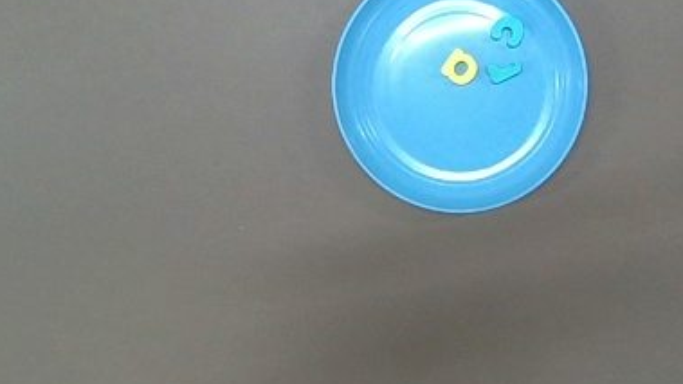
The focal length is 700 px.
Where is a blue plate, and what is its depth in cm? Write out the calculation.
Location: (458, 67)
Edge pixels: (334, 84), (586, 84)
Span in the image = 586 - 334 = 252 px
True span ~ 19.6 cm
Distance = focal length * true span / span in the image = 700 * 19.6 / 252 = 54.4 cm
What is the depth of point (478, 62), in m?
0.56
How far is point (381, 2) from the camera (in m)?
0.54
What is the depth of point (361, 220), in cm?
57.9
